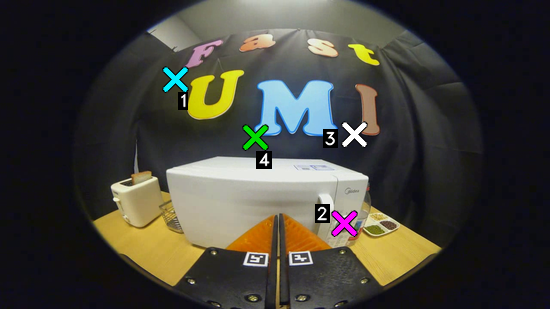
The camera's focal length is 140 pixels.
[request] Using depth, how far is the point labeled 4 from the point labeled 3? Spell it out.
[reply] forty-four centimetres
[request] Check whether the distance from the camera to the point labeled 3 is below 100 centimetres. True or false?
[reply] true
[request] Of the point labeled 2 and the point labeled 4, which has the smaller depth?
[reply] the point labeled 2
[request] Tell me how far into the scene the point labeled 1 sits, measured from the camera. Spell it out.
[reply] fifty-six centimetres
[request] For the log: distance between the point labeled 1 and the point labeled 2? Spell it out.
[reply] one hundred thirteen centimetres
